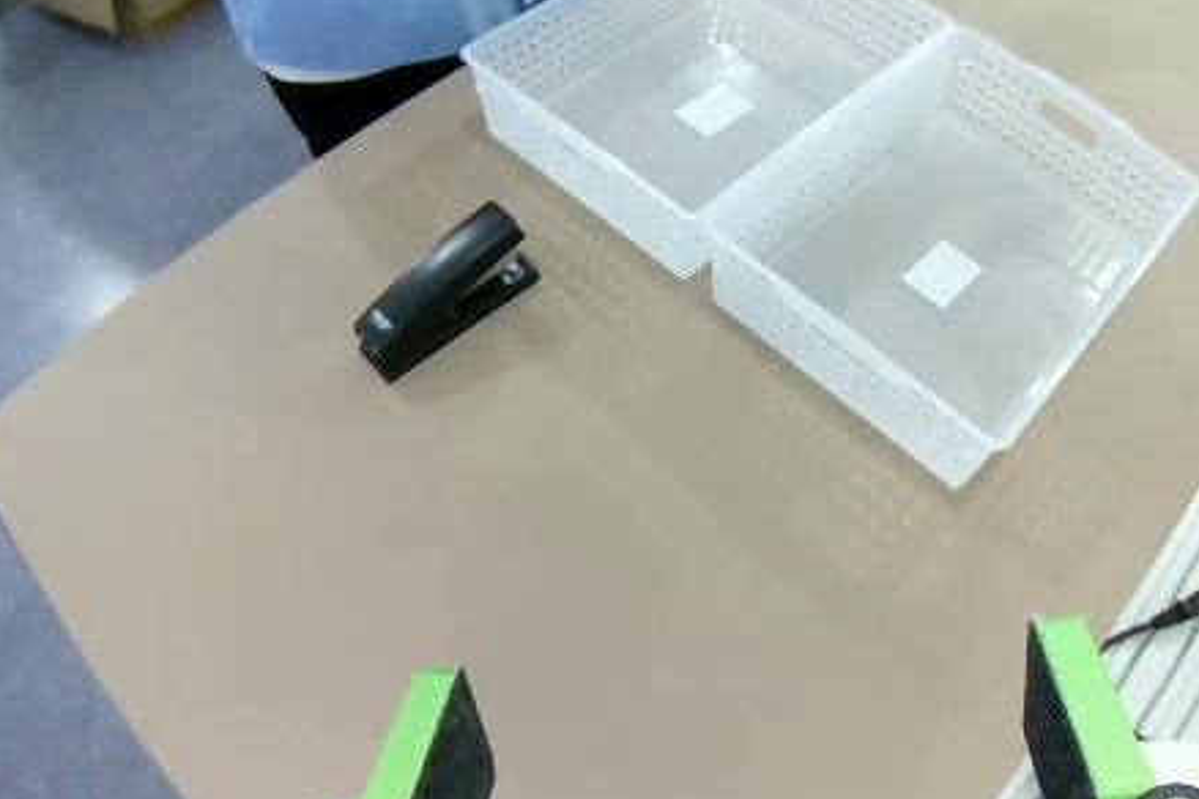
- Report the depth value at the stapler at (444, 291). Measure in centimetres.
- Approx. 56.2cm.
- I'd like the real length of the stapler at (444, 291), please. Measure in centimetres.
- Approx. 11.7cm.
